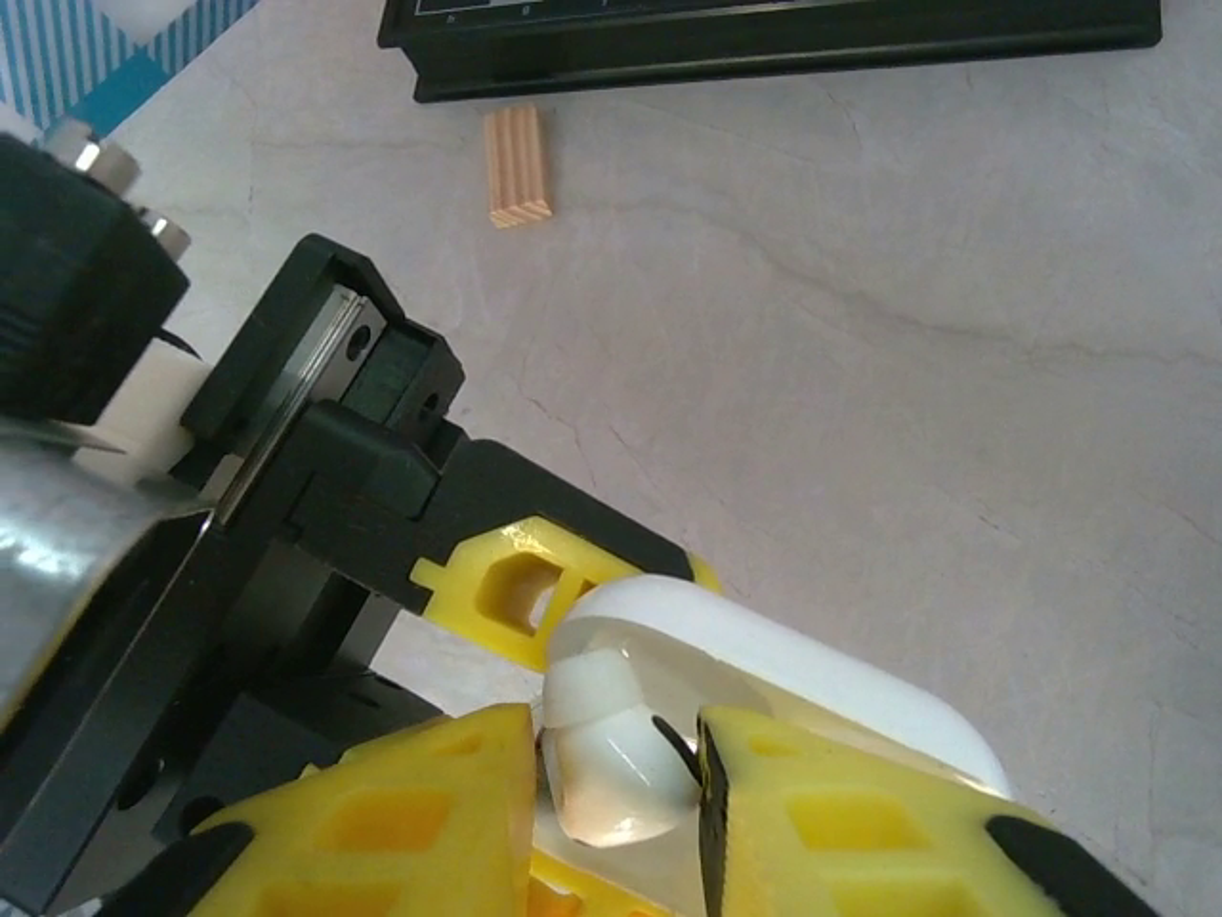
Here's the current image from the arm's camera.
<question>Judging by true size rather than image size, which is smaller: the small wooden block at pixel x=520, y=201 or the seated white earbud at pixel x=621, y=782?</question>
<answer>seated white earbud</answer>
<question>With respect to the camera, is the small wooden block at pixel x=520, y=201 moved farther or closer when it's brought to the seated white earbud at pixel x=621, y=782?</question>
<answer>closer</answer>
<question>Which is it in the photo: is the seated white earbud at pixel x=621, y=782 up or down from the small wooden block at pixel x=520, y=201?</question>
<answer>down</answer>
